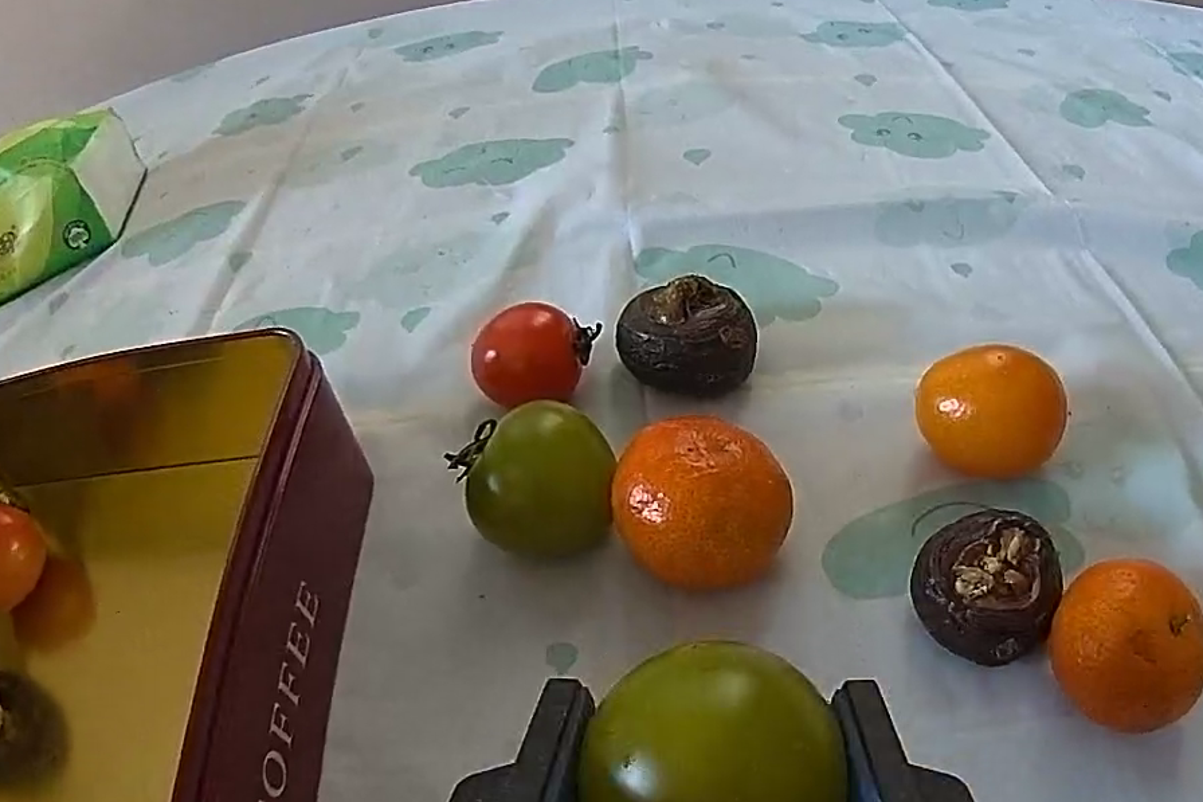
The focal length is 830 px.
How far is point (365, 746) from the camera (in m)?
0.170
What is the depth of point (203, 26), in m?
0.628
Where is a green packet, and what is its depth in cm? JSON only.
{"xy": [43, 200], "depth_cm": 28.5}
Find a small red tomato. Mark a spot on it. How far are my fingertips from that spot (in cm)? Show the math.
Where the fingertips would meet: at (711, 707), depth ~ 13.1 cm
Small red tomato: at (528, 352), depth ~ 21.8 cm
Ahead = object depth - fingertip depth = 21.8 - 13.1 = 8.7 cm
Right of the fingertips ~ -5.0 cm
Down from the fingertips ~ -7.2 cm
Straight-line distance = sqrt(ahead**2 + right**2 + down**2) = sqrt(8.7**2 + (-5.0)**2 + (-7.2)**2) = 12.4 cm
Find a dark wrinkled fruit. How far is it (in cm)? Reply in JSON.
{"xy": [990, 571], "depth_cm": 16.9}
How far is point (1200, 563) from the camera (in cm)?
19.0
